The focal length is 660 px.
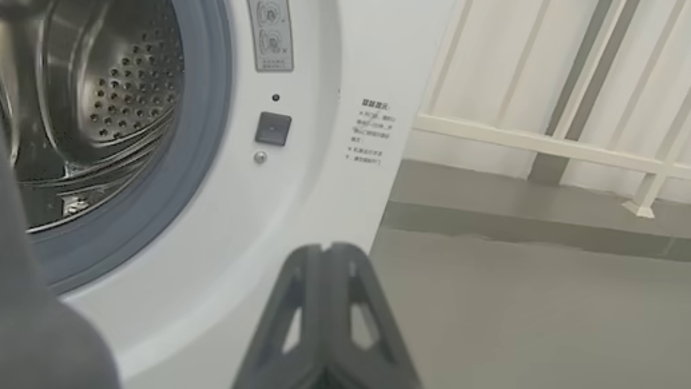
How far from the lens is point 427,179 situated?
5.319 feet

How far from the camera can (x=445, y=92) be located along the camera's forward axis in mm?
1547

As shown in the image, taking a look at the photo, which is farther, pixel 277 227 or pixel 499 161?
pixel 499 161

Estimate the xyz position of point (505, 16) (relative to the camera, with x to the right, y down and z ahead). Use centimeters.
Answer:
(36.2, -40.1, 149.2)

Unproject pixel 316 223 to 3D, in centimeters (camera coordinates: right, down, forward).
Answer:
(-2.2, 2.3, 47.4)

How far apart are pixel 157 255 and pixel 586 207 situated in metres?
1.529

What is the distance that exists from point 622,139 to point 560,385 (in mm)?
865

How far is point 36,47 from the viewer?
0.680 meters

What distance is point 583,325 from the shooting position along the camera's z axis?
1313 millimetres

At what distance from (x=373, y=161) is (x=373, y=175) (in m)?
0.012

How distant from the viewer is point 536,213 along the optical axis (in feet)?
5.340

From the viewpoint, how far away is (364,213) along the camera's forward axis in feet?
1.578

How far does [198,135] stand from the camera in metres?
0.432

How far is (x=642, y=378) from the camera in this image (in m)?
1.193

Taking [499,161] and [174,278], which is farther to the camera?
[499,161]

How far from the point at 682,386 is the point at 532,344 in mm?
294

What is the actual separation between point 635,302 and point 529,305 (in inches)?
12.76

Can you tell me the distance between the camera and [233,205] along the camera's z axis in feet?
1.528

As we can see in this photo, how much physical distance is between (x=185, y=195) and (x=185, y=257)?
51 mm

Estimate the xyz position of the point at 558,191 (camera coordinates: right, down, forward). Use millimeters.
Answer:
(587, -1, 1824)
